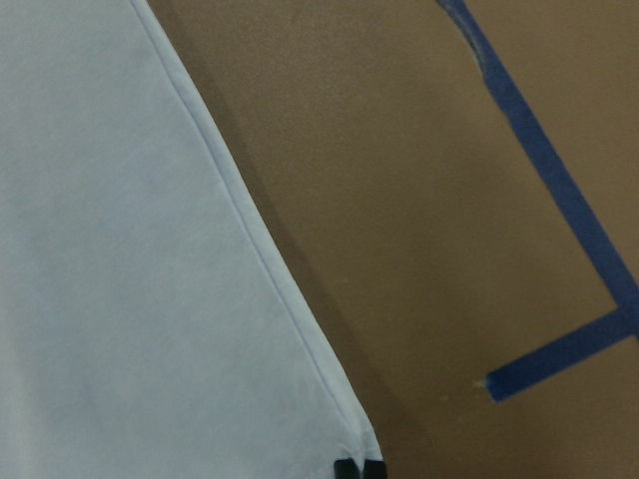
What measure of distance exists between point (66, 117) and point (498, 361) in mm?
192

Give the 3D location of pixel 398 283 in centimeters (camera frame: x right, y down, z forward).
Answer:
(2.8, 1.7, 16.8)

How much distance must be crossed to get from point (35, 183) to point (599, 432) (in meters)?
0.228

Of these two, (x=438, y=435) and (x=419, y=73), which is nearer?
(x=438, y=435)

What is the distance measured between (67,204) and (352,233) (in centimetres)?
11.3

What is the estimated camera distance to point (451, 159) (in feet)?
0.573

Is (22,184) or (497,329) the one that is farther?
(22,184)

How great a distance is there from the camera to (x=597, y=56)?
17.8cm

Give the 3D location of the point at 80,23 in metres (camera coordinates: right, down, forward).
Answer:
(-0.102, -0.091, 0.195)

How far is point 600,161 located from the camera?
0.171 meters

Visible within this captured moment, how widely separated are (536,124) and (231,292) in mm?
132

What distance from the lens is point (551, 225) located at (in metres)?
0.168

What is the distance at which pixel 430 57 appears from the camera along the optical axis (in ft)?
0.598

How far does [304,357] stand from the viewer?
16.6 centimetres

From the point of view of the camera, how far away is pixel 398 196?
0.570 ft

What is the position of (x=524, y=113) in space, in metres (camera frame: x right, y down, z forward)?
(0.078, -0.048, 0.176)

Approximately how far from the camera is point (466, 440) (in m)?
0.158

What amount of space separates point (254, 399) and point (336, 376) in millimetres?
31

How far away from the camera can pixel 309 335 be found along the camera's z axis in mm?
167

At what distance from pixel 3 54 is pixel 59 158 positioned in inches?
2.20
